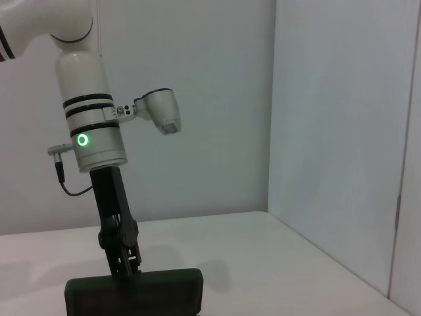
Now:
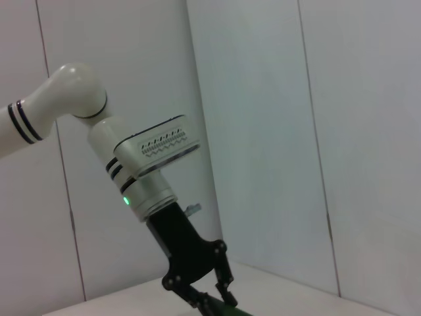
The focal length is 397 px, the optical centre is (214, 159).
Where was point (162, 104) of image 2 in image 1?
[225, 22]
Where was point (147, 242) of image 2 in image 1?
[182, 178]
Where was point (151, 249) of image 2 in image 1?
[186, 187]
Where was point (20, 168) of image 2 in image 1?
[53, 72]
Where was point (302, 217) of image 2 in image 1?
[364, 194]
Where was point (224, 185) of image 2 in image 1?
[280, 132]
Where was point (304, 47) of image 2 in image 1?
out of view
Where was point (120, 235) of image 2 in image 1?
[153, 165]
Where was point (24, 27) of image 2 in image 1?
out of view
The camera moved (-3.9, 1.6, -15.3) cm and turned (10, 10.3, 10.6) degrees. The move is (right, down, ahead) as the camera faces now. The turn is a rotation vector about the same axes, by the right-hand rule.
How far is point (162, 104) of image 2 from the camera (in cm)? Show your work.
Same point in image 1: (225, 22)
Lens distortion: small
With the camera's turn undone = (225, 22) rotated by (-10, -10.3, -10.6) degrees = (136, 101)
Disparity in x = 136 - 162 = -26 px
Pixels from centre = 136 - 214 = -78 px
Depth = (focal length * move right - pixels from centre * move ahead) / disparity = (397 * (-3.9) - (-78) * (-15.3)) / (-26) = (-1548.3 - 1193.4) / (-26) = -2741.7 / (-26) = 105.4 cm
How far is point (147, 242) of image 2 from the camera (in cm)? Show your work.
Same point in image 1: (182, 178)
Lens distortion: small
With the camera's turn undone = (182, 178) rotated by (-10, -10.3, -10.6) degrees = (118, 263)
Disparity in x = 118 - 147 = -29 px
Pixels from centre = 118 - 214 = -96 px
Depth = (focal length * move right - pixels from centre * move ahead) / disparity = (397 * (-3.9) - (-96) * (-15.3)) / (-29) = (-1548.3 - 1468.8) / (-29) = -3017.1 / (-29) = 104.0 cm
